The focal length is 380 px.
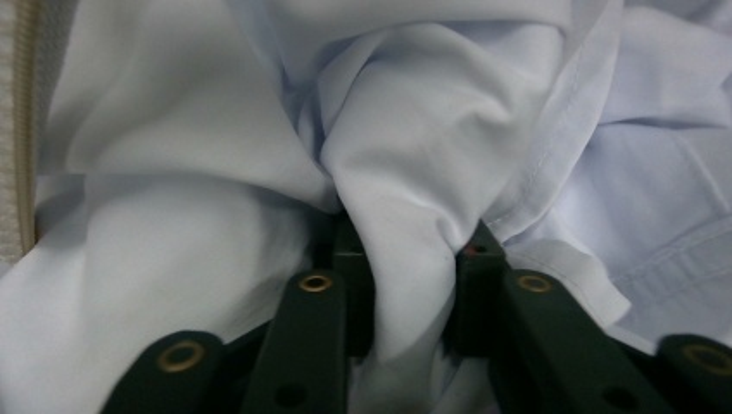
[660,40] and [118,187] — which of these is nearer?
[118,187]

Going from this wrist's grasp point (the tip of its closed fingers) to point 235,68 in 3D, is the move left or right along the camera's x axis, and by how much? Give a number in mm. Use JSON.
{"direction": "left", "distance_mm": 39}

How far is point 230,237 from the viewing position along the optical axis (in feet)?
0.275

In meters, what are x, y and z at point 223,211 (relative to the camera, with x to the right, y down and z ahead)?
(-0.032, 0.001, 0.084)

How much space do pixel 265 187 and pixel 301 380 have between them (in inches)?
1.87

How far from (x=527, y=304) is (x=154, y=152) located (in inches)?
3.19

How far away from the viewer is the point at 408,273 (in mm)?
73

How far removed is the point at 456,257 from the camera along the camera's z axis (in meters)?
0.077

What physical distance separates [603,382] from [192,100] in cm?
9.1

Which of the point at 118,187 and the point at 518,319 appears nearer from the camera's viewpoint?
the point at 518,319

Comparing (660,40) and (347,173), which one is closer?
(347,173)

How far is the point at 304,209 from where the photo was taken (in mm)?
94

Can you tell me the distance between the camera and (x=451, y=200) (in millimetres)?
81

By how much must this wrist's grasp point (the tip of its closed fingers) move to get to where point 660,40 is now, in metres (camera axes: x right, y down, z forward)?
(0.090, -0.064, 0.012)

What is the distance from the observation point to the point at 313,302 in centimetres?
6.4

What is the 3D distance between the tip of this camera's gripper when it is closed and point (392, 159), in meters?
0.040

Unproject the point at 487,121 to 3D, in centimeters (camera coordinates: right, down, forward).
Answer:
(2.6, -1.8, 7.9)

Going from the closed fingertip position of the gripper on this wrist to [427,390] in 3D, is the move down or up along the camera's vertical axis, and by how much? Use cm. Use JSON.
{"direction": "down", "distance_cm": 3.1}

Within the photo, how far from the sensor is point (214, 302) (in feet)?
0.274

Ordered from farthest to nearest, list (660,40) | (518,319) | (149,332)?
(660,40) → (149,332) → (518,319)

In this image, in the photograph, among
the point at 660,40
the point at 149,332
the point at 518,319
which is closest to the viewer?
the point at 518,319

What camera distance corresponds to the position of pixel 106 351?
0.081 meters

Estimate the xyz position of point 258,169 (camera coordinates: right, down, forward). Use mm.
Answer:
(-24, -8, 83)

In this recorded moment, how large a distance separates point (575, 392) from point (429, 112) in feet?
0.180

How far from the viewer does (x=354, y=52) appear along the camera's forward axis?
83mm

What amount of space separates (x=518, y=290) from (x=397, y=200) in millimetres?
29

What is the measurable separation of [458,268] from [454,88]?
38 mm
